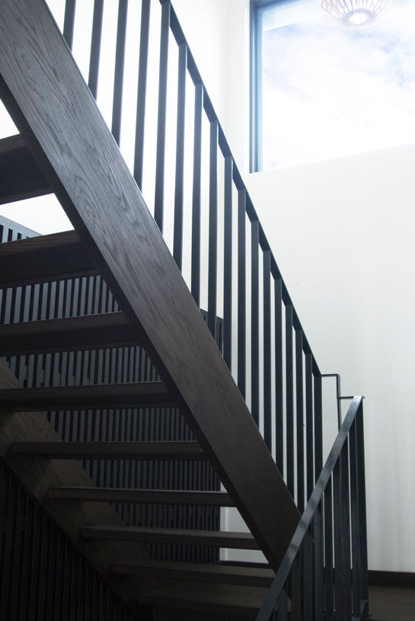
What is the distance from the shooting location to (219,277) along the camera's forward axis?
5773 millimetres

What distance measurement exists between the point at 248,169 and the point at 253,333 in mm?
3009

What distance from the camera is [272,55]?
6060 mm

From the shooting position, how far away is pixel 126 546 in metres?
3.71

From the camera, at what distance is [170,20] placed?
8.14 feet

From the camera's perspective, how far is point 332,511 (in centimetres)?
284

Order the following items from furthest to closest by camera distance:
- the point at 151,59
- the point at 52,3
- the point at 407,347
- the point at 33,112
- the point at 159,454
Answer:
1. the point at 151,59
2. the point at 407,347
3. the point at 52,3
4. the point at 159,454
5. the point at 33,112

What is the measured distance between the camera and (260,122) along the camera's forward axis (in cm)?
594

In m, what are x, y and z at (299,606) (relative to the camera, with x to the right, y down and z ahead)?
(0.32, 1.02, 2.42)

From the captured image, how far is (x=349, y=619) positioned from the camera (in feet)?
9.41

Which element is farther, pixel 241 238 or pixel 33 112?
pixel 241 238

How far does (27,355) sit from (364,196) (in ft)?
9.90

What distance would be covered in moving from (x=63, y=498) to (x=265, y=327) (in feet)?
3.99

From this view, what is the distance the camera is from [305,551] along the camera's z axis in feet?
8.24

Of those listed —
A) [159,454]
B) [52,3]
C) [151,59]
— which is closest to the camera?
[159,454]

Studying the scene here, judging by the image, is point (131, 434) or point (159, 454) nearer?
point (159, 454)

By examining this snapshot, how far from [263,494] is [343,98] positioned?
385 centimetres

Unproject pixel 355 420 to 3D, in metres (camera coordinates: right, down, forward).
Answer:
(0.68, 0.51, 3.23)

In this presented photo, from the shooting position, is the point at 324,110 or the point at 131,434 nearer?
the point at 131,434

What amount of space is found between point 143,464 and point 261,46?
3957mm

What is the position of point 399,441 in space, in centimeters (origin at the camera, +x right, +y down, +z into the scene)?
(128, 88, 469)

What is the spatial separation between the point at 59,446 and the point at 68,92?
1.54 m

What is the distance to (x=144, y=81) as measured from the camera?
7.55 ft
